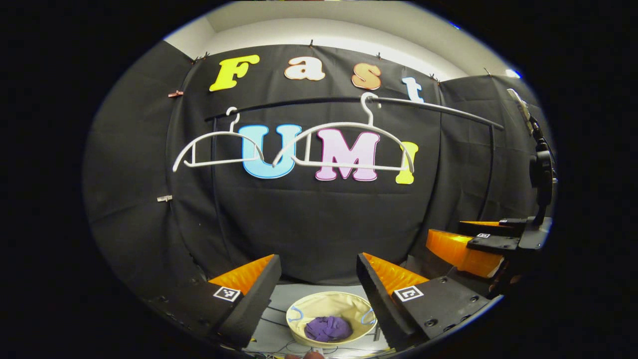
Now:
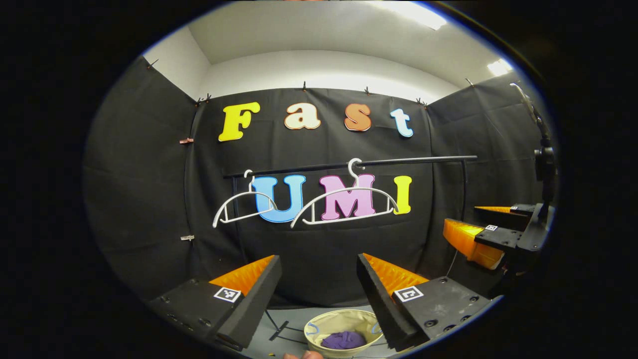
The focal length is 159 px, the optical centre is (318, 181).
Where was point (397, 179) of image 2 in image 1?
[403, 145]
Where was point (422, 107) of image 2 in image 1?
[435, 83]
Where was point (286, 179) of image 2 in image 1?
[279, 129]
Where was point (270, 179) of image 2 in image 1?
[261, 127]
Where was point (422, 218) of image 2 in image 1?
[423, 193]
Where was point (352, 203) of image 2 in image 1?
[352, 162]
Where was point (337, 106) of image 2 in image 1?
[345, 64]
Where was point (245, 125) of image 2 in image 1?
[240, 75]
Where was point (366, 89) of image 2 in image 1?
[377, 55]
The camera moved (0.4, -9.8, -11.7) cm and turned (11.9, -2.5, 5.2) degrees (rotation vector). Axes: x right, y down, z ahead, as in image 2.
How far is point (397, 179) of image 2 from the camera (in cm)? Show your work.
Match in image 1: (403, 145)
Lens distortion: too large to triangulate
Estimated depth ≈ 95.0 cm
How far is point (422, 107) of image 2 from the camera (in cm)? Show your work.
Match in image 1: (435, 83)
Lens distortion: too large to triangulate
Estimated depth ≈ 106.3 cm
